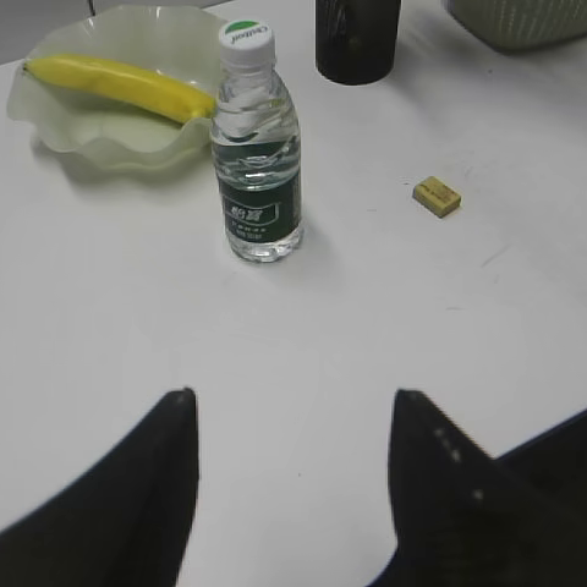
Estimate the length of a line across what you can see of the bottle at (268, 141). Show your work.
Actual size ≈ 5.5 cm
Edge pixels: (212, 142), (300, 141)
Size in pixels = sqrt((300 - 212)^2 + (142 - 141)^2) = 88 px
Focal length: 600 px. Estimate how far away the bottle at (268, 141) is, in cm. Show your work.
Distance from the camera = focal length * actual size / size in pixels = 600 * 5.5 / 88 = 37.5 cm
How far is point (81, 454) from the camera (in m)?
0.36
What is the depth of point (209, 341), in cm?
41.0
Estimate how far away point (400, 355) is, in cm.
39.8
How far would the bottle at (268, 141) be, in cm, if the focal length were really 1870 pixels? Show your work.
Distance from the camera = focal length * actual size / size in pixels = 1870 * 5.5 / 88 = 116.9 cm
